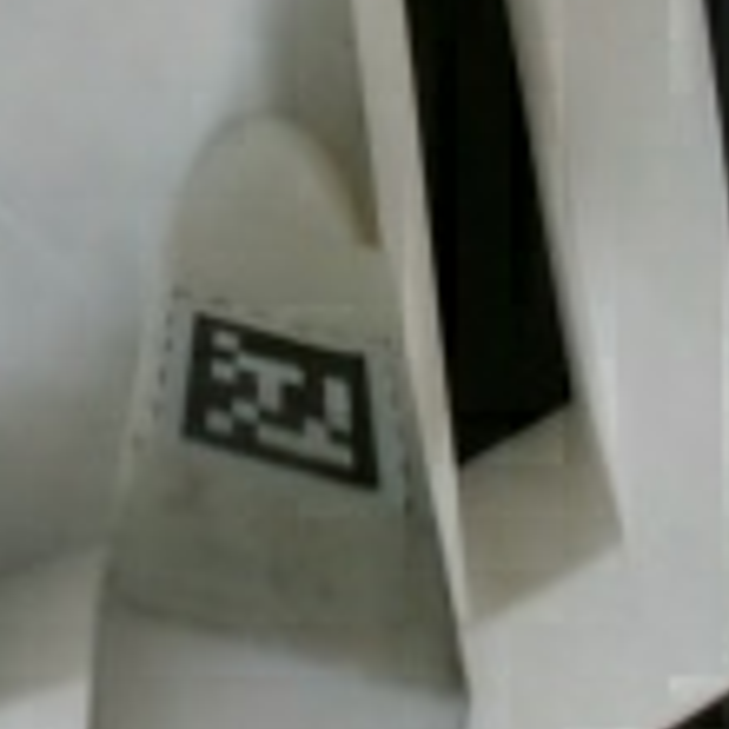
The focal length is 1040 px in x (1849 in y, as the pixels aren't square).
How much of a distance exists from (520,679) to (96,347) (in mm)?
75

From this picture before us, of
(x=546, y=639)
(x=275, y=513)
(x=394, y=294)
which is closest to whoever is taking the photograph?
(x=275, y=513)

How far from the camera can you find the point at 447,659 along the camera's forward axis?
3.36 inches

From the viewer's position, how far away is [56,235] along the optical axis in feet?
0.549

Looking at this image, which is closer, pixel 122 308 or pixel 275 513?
pixel 275 513

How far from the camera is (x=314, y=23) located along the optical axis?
16.3cm

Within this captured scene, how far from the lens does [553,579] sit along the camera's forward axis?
0.159 metres

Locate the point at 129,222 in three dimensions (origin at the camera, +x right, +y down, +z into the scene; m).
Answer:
(-0.038, -0.013, 0.168)

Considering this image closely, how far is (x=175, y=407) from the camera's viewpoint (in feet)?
0.342

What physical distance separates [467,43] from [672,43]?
0.035 metres

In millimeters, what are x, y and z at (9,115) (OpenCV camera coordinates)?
(-56, -22, 163)

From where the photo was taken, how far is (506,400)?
7.09 inches

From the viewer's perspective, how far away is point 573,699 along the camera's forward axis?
0.163 metres

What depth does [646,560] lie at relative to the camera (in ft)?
0.521

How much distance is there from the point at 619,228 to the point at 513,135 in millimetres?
28

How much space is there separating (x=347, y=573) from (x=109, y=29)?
8.9cm

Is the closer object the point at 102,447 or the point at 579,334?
the point at 579,334

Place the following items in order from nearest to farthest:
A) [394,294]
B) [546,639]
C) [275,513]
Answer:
[275,513] → [394,294] → [546,639]

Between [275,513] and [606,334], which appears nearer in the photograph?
[275,513]

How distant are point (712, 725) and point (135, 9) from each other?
126 millimetres

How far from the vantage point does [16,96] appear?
6.38 inches

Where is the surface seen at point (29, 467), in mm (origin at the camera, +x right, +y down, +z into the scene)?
(-57, 10, 175)
